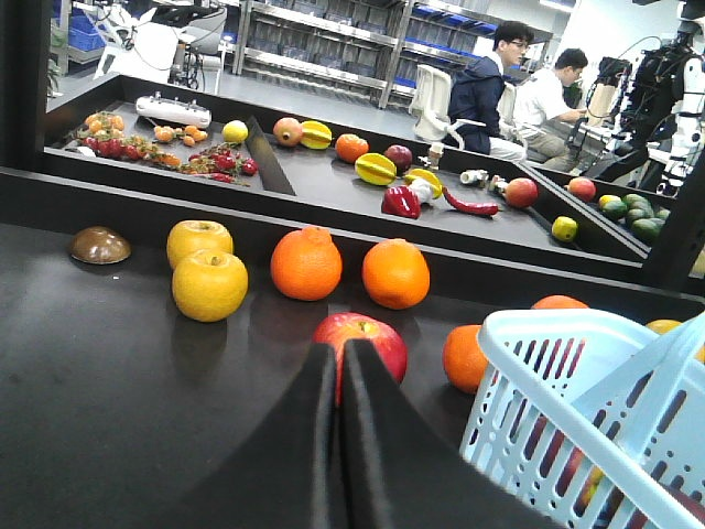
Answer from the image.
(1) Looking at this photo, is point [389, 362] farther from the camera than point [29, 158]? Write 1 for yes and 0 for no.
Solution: 0
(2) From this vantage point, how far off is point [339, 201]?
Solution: 1.108 m
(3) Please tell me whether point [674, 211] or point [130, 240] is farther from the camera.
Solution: point [674, 211]
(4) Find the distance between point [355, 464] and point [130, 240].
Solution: 0.696 m
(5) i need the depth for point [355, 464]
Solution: 0.090 m
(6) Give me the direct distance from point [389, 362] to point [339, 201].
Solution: 0.639 m
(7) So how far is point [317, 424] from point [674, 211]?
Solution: 0.988 m
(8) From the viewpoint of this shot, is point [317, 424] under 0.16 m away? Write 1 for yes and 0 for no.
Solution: 1
